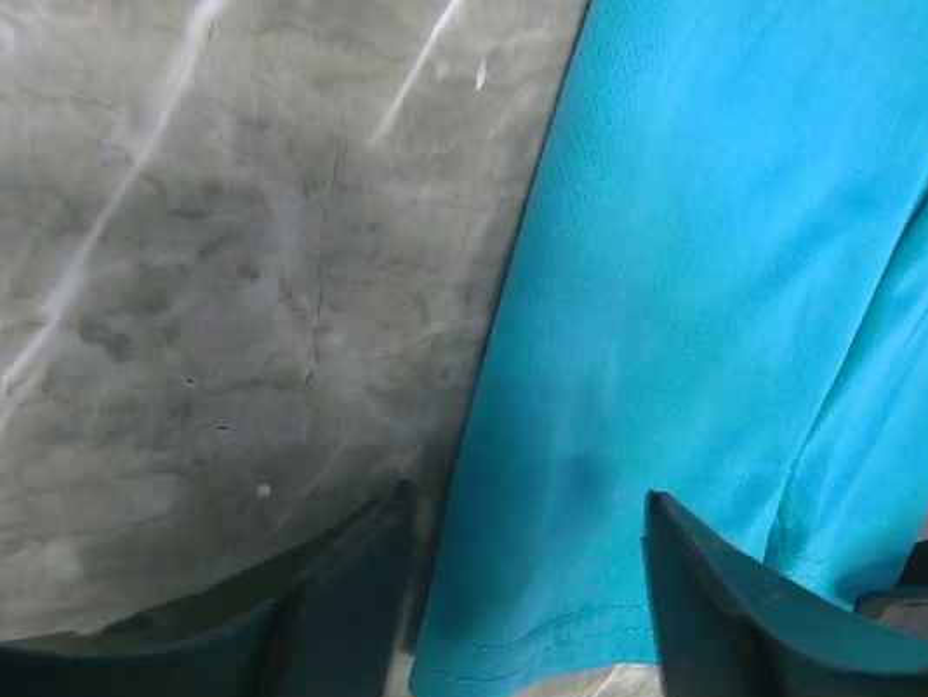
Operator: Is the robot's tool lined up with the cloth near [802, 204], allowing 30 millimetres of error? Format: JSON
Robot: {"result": false}
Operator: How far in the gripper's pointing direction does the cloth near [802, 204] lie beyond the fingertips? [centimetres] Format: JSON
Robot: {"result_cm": 8.0}
